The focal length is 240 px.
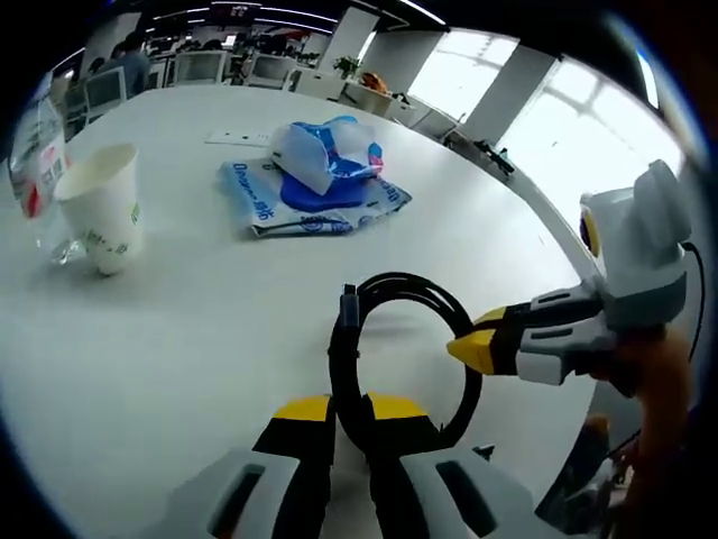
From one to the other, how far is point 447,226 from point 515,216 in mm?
556

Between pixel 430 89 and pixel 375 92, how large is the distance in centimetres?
133.3

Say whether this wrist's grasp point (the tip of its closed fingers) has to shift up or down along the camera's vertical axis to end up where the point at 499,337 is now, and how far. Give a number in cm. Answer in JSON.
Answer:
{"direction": "up", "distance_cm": 2.2}

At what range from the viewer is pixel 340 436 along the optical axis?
0.12 meters

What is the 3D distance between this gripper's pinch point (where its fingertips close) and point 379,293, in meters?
0.05

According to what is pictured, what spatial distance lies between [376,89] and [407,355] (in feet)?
10.63

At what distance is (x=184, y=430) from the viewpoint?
0.278ft

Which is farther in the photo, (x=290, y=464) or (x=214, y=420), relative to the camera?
(x=214, y=420)

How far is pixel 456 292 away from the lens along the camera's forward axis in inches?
9.64

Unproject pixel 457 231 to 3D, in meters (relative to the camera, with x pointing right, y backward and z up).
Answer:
(0.157, -0.339, 0.081)

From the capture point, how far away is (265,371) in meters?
0.13

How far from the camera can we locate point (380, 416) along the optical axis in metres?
0.08

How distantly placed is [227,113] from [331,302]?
42.9cm

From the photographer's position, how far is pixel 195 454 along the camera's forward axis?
0.08 m

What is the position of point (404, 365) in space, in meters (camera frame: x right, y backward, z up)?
(0.036, -0.166, -0.060)

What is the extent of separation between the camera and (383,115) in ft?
8.02

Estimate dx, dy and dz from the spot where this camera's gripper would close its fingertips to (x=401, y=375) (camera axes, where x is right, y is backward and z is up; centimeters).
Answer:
(3.5, -3.6, -1.5)

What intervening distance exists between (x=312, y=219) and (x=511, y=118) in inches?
114.65

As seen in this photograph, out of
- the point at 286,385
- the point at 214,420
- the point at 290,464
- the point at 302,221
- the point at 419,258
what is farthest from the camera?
the point at 419,258

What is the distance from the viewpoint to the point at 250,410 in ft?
0.36

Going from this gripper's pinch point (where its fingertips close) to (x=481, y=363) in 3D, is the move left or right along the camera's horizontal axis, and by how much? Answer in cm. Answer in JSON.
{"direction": "right", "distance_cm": 7.7}

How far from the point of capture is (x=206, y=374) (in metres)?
0.11

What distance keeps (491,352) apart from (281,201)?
0.21 m

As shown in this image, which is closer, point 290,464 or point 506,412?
point 290,464

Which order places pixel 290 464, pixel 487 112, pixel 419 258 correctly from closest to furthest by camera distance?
pixel 290 464
pixel 419 258
pixel 487 112

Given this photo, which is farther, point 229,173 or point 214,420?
point 229,173

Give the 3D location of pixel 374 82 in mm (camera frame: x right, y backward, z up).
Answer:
(228, -2200, 2560)
